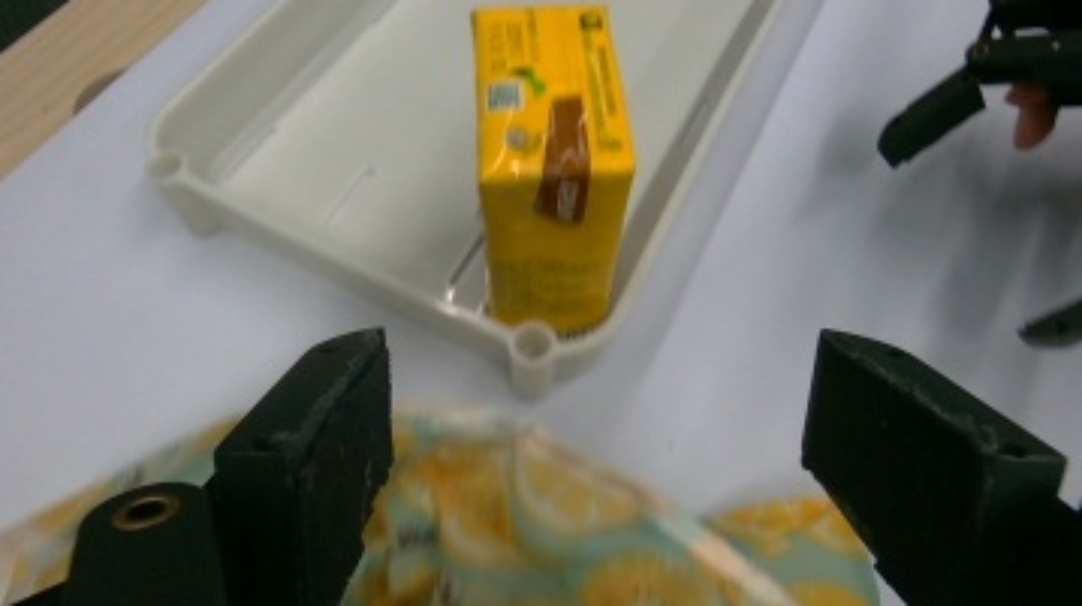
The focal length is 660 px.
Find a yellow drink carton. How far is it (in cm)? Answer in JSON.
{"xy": [553, 125], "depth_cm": 18.7}
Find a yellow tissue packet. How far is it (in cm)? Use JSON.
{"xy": [544, 580], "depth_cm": 16.0}
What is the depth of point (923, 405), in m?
0.076
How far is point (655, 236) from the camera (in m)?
0.244
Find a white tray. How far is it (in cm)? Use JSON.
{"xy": [314, 143], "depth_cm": 31.3}
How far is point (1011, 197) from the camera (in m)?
0.302
